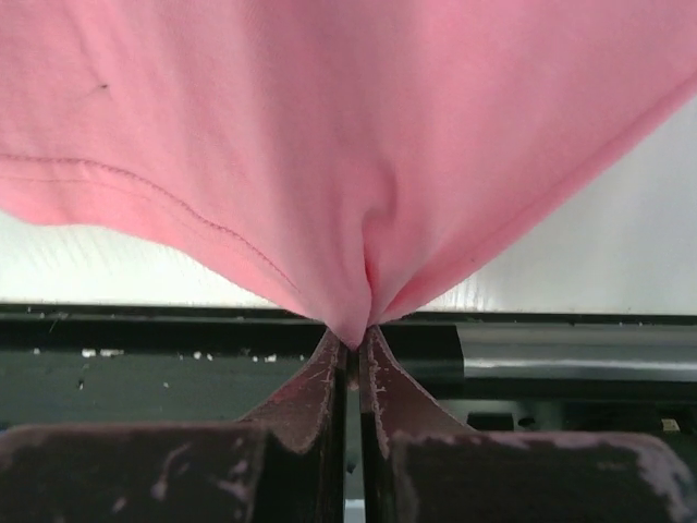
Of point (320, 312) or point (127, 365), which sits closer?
point (320, 312)

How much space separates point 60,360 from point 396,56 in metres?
0.180

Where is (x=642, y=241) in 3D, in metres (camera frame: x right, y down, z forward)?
(0.089, -0.006, 0.138)

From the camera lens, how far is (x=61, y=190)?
0.460 feet

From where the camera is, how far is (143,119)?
0.126m

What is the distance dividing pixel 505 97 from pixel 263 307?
0.107 m

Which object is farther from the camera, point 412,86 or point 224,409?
point 224,409

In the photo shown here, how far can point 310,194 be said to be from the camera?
131 mm

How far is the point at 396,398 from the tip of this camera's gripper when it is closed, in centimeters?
6.4

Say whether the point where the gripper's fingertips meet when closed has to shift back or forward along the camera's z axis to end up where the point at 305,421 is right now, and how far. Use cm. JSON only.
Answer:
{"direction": "back", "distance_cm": 7.4}

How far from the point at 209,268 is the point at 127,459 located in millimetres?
124

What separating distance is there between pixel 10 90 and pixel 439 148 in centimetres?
11.2

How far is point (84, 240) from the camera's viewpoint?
15.7cm

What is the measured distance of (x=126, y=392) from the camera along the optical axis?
208mm

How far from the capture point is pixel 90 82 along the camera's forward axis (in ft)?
0.400

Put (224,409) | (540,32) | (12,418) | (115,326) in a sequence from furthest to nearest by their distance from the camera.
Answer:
1. (12,418)
2. (224,409)
3. (115,326)
4. (540,32)

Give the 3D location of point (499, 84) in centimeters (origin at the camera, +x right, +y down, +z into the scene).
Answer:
(3.7, -4.3, 11.2)

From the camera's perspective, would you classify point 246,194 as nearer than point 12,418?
Yes

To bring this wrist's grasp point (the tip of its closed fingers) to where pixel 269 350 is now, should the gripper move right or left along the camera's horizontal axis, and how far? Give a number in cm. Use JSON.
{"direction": "left", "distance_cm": 3.3}

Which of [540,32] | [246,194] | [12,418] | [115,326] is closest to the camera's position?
[540,32]

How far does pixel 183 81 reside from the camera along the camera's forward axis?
0.117m

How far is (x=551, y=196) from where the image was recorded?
0.428 ft

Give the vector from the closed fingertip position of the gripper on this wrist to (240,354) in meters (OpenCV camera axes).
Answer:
(-0.045, 0.015, 0.036)

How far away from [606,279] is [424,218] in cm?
6.6

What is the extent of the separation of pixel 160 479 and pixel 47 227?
0.151m

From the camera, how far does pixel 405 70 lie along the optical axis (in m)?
0.113

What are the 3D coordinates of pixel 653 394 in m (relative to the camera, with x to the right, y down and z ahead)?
(0.117, 0.051, 0.173)
